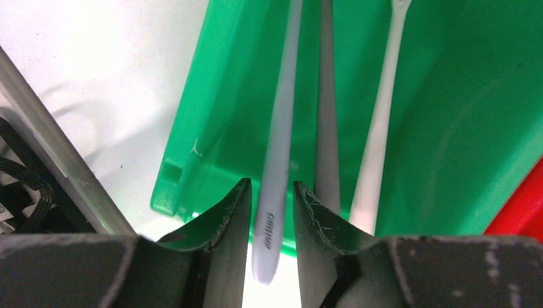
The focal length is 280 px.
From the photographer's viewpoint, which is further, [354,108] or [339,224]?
[354,108]

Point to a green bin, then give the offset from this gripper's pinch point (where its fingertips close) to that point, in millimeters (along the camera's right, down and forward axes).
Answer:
(448, 128), offset (81, -31, -26)

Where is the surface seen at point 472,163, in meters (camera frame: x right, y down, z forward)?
(0.077, 0.004, 0.105)

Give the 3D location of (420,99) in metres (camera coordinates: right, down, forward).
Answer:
(0.081, -0.030, 0.152)

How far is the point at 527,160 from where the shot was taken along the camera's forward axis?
92 millimetres

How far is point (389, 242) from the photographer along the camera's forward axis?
0.03 metres

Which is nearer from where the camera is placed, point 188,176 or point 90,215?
point 188,176

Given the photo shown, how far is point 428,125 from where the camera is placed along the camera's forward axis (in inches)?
5.42

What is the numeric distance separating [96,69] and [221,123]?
7.7 centimetres

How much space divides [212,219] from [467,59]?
133 mm

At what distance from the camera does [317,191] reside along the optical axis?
13.3cm

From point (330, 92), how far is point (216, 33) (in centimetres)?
7.1

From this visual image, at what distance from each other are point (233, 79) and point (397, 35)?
0.09m

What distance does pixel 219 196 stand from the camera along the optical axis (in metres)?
0.16

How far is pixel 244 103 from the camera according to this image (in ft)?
0.54

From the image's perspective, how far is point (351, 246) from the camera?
6.9 centimetres

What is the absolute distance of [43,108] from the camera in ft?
0.54

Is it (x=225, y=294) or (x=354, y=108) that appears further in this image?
(x=354, y=108)
